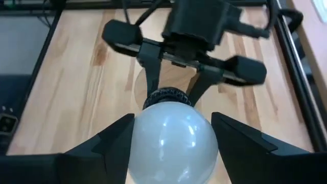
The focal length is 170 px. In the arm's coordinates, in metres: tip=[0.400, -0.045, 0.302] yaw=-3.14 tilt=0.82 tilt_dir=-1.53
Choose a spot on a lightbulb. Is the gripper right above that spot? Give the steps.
Lightbulb: at (171, 140)
Going straight down, the gripper lands at: (178, 119)
Error right in the picture ≈ -0.005 m
Error up in the picture ≈ -0.015 m
Picture right, in the arm's axes = (cos(yaw), sin(yaw)) = (cos(-3.14), sin(-3.14)) = (-1.000, -0.002)
Picture up, in the arm's axes = (-sin(yaw), cos(yaw)) = (0.002, -1.000)
Move = error right · picture right + error up · picture up = -0.005 · (-1.000, -0.002) + (-0.015) · (0.002, -1.000) = (0.005, 0.015) m
Target = tip + move = (0.400, -0.045) + (0.005, 0.015) = (0.405, -0.030) m
Length of the move = √(0.005² + 0.015²) = 0.016 m
Lined up (within 0.02 m)? 0.016 < 0.02, so yes
